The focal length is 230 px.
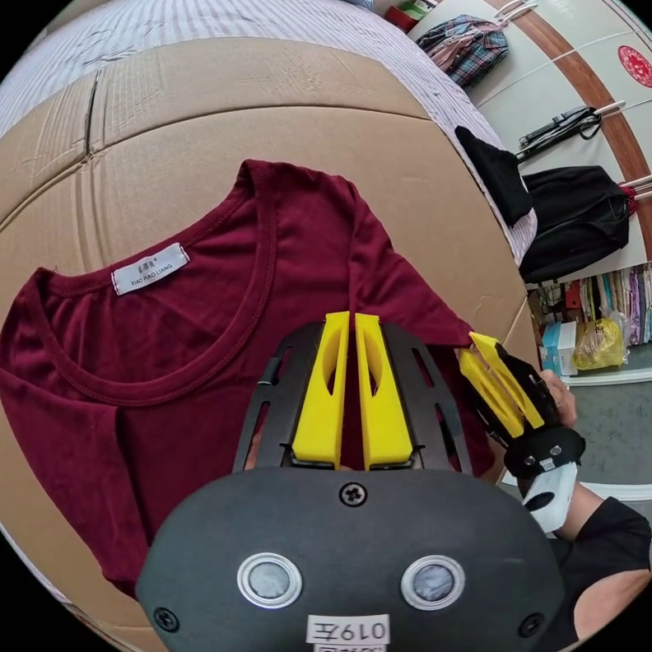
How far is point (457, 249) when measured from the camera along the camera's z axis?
16.28 inches

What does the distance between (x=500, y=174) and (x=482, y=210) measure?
39.4cm

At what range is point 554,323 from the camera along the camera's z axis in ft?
5.990

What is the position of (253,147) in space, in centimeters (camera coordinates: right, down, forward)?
(-10.7, -24.8, 26.1)

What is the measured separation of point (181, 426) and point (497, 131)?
8.958 ft

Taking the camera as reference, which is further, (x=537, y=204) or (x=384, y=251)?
(x=537, y=204)

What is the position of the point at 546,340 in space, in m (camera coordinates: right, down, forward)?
(2.313, 0.186, 1.750)

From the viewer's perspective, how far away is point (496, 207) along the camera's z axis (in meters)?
0.617

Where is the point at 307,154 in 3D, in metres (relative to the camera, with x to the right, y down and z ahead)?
(-0.033, -0.259, 0.295)

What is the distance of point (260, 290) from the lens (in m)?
0.240

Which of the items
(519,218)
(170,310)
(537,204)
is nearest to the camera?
(170,310)

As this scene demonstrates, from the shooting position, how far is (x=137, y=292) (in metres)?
0.189

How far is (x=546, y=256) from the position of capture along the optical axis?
4.439ft

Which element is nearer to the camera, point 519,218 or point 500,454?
point 500,454

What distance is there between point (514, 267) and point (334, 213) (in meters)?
0.621

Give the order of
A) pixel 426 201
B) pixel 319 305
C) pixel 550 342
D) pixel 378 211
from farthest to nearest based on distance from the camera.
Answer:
pixel 550 342 > pixel 426 201 > pixel 378 211 > pixel 319 305

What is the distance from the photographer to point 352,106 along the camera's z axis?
356mm

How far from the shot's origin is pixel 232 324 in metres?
0.224

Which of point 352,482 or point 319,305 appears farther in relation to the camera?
point 319,305

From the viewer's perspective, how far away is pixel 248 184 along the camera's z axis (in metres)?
0.242

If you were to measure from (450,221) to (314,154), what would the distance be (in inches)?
12.41

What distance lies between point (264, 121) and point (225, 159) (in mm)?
109

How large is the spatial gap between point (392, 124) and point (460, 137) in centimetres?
42.1
